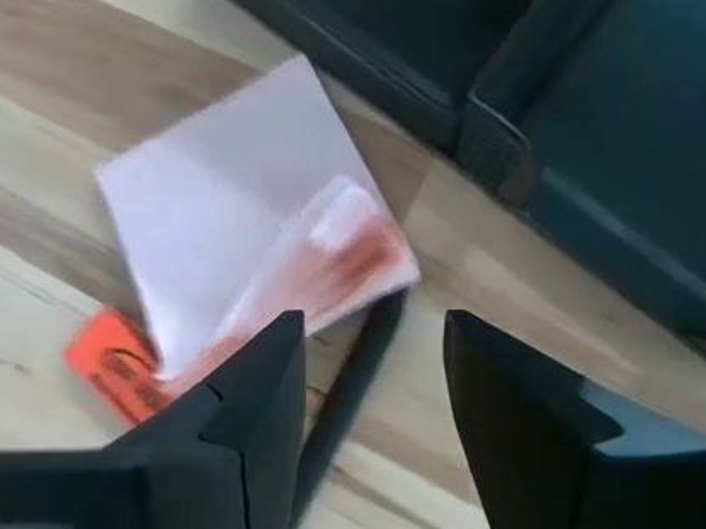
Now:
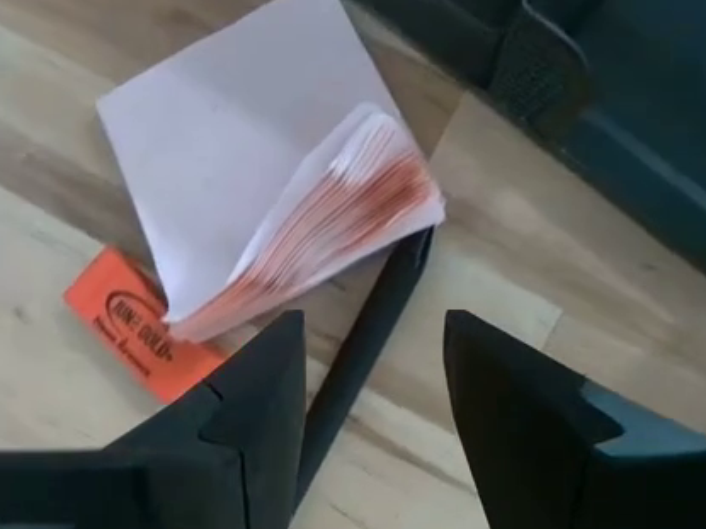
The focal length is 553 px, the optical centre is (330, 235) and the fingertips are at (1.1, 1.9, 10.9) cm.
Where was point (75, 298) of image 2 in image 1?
[74, 355]
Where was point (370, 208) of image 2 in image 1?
[347, 270]
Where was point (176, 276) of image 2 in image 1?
[168, 332]
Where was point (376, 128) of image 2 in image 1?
[351, 199]
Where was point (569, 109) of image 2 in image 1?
[523, 181]
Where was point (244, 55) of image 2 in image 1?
[232, 129]
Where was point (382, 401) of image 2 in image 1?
[366, 453]
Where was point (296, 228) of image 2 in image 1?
[280, 289]
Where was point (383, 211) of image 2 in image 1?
[360, 273]
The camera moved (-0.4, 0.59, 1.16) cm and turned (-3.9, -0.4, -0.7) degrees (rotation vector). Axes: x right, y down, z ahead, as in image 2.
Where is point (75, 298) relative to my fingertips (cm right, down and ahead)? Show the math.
Same point in image 1: (74, 355)
Lens distortion: small
With the camera's turn undone = (74, 355) rotated by (3.9, 0.4, 0.7) degrees = (81, 313)
Parallax in y = 313 - 298 = 15 px
Pixels from centre = 313 - 235 = 78 px
Depth = (focal length * move down - pixels from centre * move ahead) / parallax = (553 * 0.59 - 78 * 1.16) / 15 = (326.27 - 90.48) / 15 = 235.79 / 15 = 15.7 cm
Right of the camera = (x - centre x) * depth / focal length = (75 - 330) * 15.7 / 553 = -7.2 cm
Down from the camera = (y - centre y) * depth / focal length = (298 - 235) * 15.7 / 553 = 1.8 cm
From the fingertips = (right, down, depth) - fingertips = (-7.2, 1.8, 15.7) - (1.1, 1.9, 10.9) = (-8.3, -0.1, 4.8) cm
Between the fingers? no
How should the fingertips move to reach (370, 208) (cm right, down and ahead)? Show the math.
Same point in image 1: (347, 270)
Lens distortion: small
With the camera's turn undone = (347, 270) rotated by (3.9, 0.4, 0.7) degrees = (351, 233)
Parallax in y = 233 - 208 = 25 px
Pixels from centre = 233 - 235 = -2 px
Depth = (focal length * move down - pixels from centre * move ahead) / parallax = (553 * 0.59 - (-2) * 1.16) / 25 = (326.27 - (-2.32)) / 25 = 328.59 / 25 = 13.1 cm
Right of the camera = (x - centre x) * depth / focal length = (370 - 330) * 13.1 / 553 = 0.9 cm
Down from the camera = (y - centre y) * depth / focal length = (208 - 235) * 13.1 / 553 = -0.6 cm
From the fingertips = (right, down, depth) - fingertips = (0.9, -0.6, 13.1) - (1.1, 1.9, 10.9) = (-0.2, -2.5, 2.2) cm
Between the fingers? no
